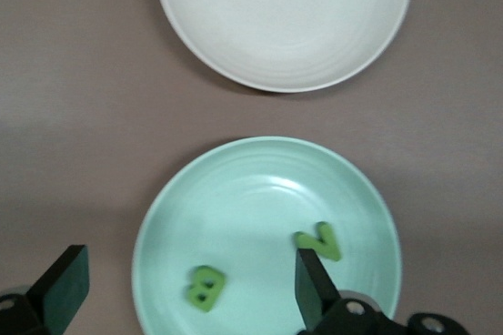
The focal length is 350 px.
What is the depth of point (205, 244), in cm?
27.4
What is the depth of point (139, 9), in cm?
28.2
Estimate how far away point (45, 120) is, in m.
0.27
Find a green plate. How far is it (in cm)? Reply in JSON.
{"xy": [266, 200], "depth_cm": 27.8}
